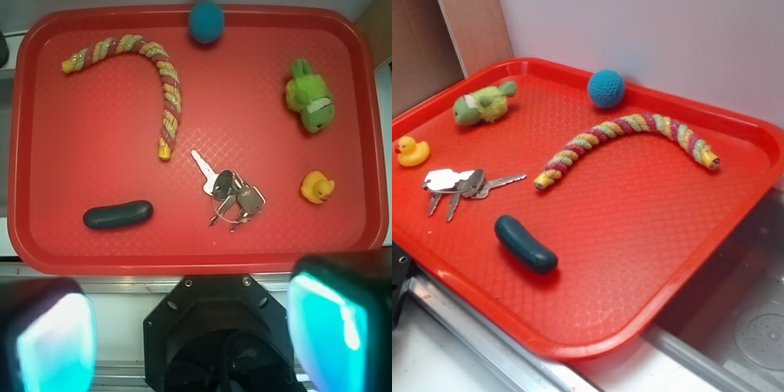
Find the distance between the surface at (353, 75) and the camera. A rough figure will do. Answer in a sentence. From the viewpoint of this photo, the surface at (353, 75) is 304 millimeters away.
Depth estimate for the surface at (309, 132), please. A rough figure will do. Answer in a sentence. From the viewpoint of this photo, the surface at (309, 132) is 281 millimeters away.
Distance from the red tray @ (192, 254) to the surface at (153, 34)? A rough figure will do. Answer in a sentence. A string stretched from the surface at (153, 34) to the red tray @ (192, 254) would measure 251 millimeters.
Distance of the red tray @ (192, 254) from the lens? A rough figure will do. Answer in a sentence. The camera sees the red tray @ (192, 254) at a depth of 278 millimeters.
